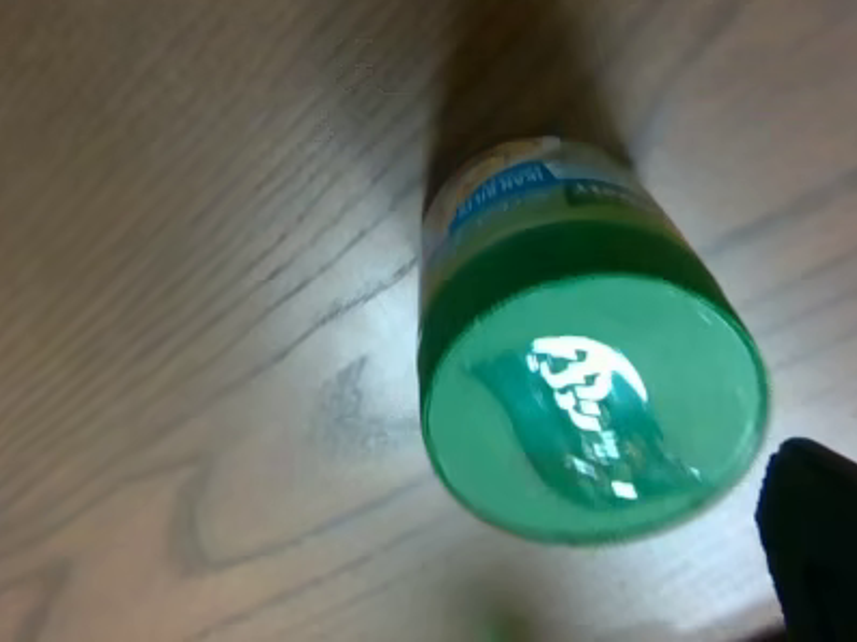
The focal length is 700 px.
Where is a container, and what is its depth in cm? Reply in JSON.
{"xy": [591, 369], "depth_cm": 12.9}
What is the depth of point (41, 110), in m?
0.201
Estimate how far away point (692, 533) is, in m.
0.256
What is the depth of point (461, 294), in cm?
13.7
